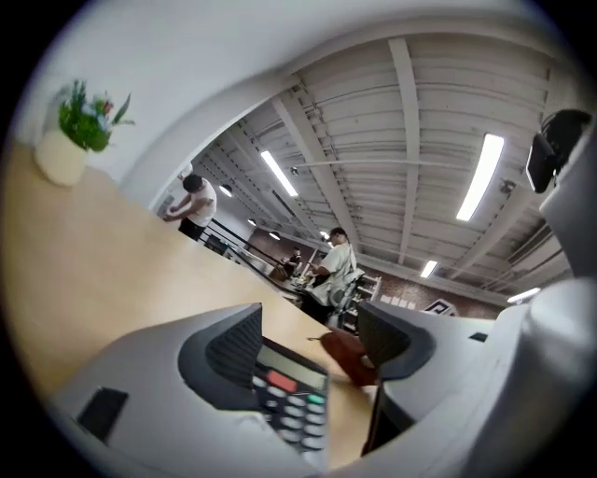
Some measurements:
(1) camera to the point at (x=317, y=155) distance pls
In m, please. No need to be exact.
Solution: It's about 2.3 metres away.
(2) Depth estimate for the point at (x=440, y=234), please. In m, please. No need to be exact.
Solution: I'd estimate 2.5 metres.
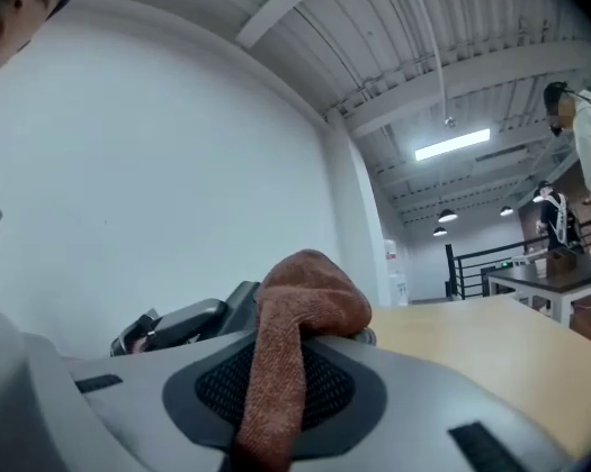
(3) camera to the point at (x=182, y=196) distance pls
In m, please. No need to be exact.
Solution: It's about 0.6 metres away.
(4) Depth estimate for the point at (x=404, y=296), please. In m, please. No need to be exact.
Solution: I'd estimate 1.9 metres.
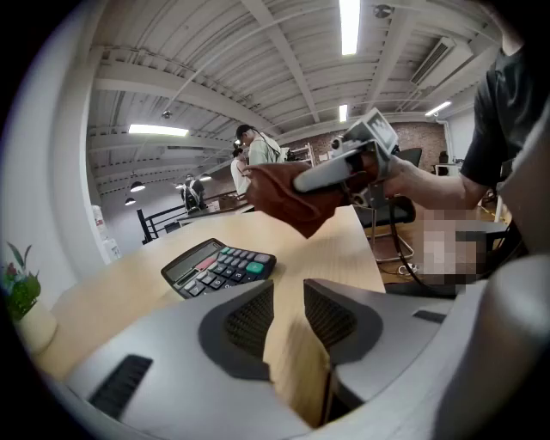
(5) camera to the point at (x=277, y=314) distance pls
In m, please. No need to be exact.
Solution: It's about 0.1 metres away.
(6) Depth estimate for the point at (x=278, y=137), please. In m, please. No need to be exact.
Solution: I'd estimate 4.3 metres.
